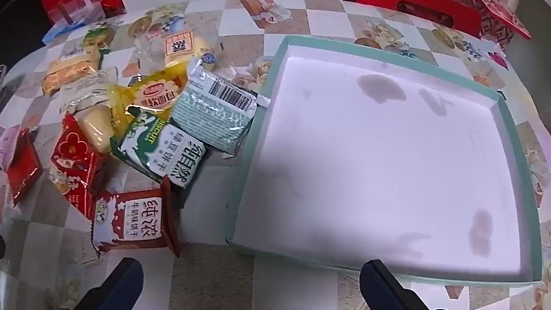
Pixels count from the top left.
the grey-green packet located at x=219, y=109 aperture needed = 5.9 cm
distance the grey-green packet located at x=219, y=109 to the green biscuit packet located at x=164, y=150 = 5.3 cm
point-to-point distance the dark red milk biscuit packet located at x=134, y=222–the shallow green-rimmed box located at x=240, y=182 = 8.5 cm
